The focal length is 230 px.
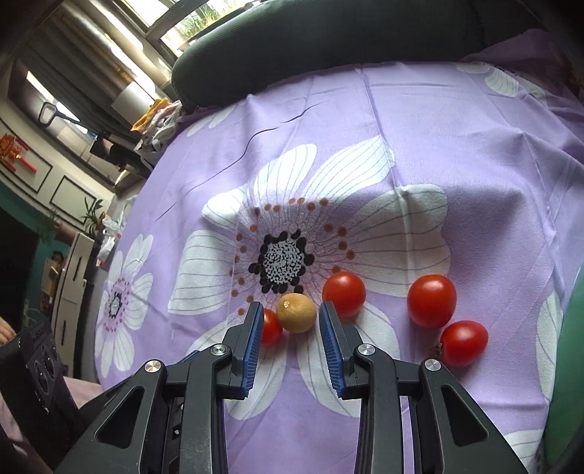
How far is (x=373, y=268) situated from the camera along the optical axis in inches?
5.64

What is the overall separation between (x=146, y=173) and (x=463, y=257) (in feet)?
4.76

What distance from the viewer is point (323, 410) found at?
0.388 ft

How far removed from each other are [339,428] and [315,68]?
0.52 meters

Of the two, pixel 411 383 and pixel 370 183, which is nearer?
pixel 411 383

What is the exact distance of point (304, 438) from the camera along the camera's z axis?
0.11 m

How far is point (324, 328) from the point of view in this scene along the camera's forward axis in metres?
0.10

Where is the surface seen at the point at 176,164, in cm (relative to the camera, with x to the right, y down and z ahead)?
(-21.9, -16.3, 36.9)

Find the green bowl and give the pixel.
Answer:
(569,364)

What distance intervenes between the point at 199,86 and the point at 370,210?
0.55m

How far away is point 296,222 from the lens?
163 mm

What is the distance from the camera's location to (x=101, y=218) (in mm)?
1529

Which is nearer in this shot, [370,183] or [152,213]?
[370,183]

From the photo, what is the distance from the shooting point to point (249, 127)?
286 mm

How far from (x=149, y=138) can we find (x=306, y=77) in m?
0.48

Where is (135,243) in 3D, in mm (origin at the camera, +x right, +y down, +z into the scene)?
(-268, -12, 321)

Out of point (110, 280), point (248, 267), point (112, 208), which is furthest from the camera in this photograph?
point (112, 208)

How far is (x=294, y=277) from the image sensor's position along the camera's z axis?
16.4 centimetres
